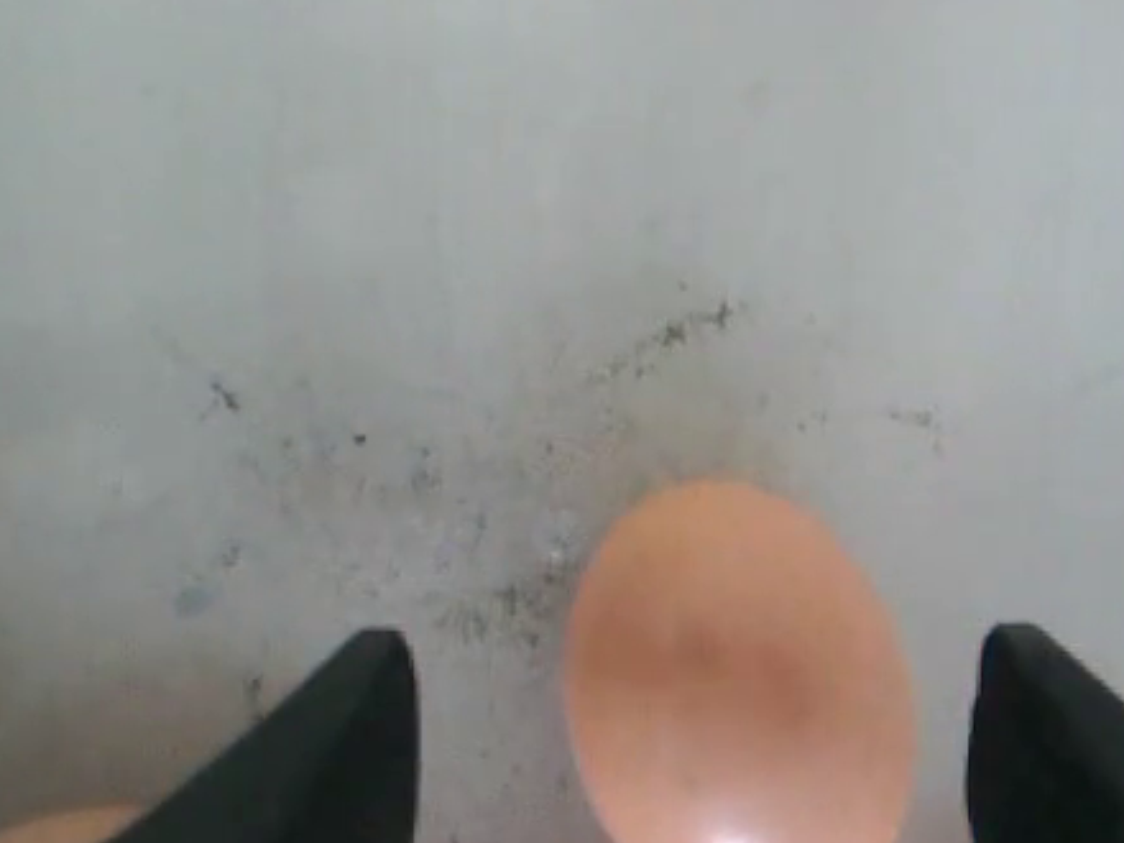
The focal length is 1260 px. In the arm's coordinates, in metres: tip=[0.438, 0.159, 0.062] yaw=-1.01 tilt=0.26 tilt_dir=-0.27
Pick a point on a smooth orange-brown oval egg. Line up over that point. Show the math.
Smooth orange-brown oval egg: at (739, 683)
Where the gripper would land: (661, 627)
Gap right in the picture ≈ 0.008 m
Gap up in the picture ≈ -0.005 m
Picture right, in the arm's axes = (cos(yaw), sin(yaw)) = (cos(-1.01), sin(-1.01)) = (0.532, -0.847)
Picture up, in the arm's axes = (-sin(yaw), cos(yaw)) = (0.847, 0.532)
Move = gap right × picture right + gap up × picture up = 0.008 × (0.532, -0.847) + (-0.005) × (0.847, 0.532) = (0.000, -0.009) m
New position = tip + move = (0.438, 0.159) + (0.000, -0.009) = (0.438, 0.150) m
Distance to move = √(0.000² + (-0.009)²) = 0.009 m
Lined up already (within 0.02 m)? 0.009 < 0.02, so yes
